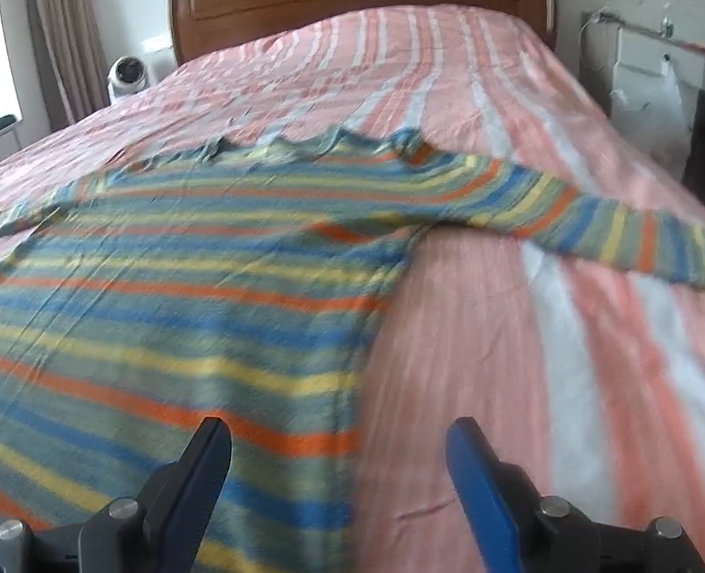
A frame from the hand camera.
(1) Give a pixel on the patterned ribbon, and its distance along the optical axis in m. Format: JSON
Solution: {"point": null, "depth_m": null}
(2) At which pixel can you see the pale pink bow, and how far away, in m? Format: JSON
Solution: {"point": null, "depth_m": null}
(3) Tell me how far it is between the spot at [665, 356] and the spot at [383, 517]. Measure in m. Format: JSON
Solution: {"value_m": 0.171}
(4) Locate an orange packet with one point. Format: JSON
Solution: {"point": null}
